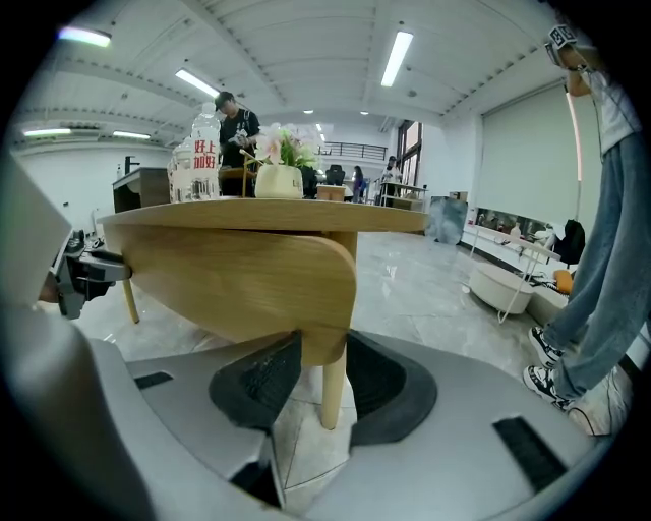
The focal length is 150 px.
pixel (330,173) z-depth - 3.8 m
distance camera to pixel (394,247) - 1.7 m
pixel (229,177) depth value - 1.1 m
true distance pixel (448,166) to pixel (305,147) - 3.9 m
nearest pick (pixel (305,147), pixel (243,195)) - pixel (305,147)
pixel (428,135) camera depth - 3.0 m
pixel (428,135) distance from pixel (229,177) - 4.8 m
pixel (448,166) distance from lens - 2.5 m
